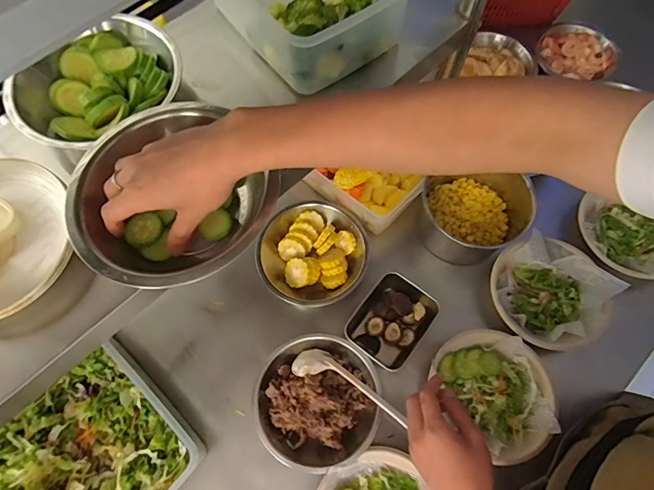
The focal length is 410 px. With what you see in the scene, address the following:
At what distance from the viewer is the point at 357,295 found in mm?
789

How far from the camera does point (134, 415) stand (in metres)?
0.569

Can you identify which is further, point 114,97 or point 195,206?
point 114,97

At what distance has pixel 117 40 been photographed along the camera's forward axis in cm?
48.5

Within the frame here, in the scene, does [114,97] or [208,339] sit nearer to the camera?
[114,97]

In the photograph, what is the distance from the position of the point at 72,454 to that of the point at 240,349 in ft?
0.898

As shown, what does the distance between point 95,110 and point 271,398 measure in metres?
0.441

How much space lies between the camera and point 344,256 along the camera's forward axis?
0.709 meters

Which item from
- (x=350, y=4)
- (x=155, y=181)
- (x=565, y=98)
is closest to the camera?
(x=565, y=98)

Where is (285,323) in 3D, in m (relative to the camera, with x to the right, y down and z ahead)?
(-0.078, 0.148, 0.759)

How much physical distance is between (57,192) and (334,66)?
13.38 inches

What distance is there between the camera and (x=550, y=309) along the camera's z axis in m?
0.655

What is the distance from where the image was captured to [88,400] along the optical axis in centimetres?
56.1

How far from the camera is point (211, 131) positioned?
334 millimetres

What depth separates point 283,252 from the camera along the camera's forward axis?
2.319ft

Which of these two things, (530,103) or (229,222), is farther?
(229,222)

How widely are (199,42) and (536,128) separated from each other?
0.431 metres

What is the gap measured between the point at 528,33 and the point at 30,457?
47.44 inches

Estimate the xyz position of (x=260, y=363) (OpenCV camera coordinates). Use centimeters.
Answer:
(-11.9, 21.1, 72.1)

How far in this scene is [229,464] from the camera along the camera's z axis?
2.182 ft

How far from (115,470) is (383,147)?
53.5 cm

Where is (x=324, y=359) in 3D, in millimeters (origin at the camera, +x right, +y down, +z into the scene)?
(-4, 170, 599)

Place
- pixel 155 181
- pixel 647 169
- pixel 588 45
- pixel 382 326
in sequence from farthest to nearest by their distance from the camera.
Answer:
pixel 588 45
pixel 382 326
pixel 155 181
pixel 647 169
